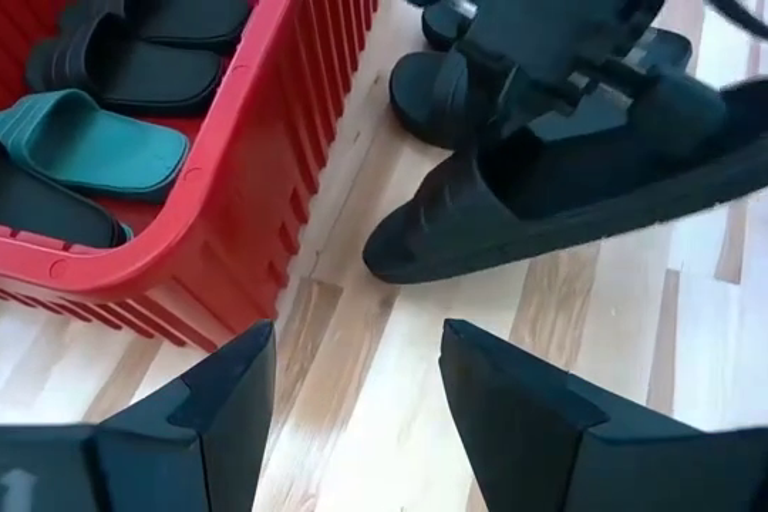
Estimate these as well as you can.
(1) Which image half, left or right, should the arm drop a lid in so it is on the other side from the part of the red crate seen at (191, 282)?
Solution: right
(2) If the robot's leftward approach in the camera view was meant to end in line with the dark slide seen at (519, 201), which error did it make, overshot or stopped short?
Solution: overshot
(3) If every pixel's y were replaced by height minus y, which side would the red crate seen at (191, 282) land on, right or left?
Solution: left
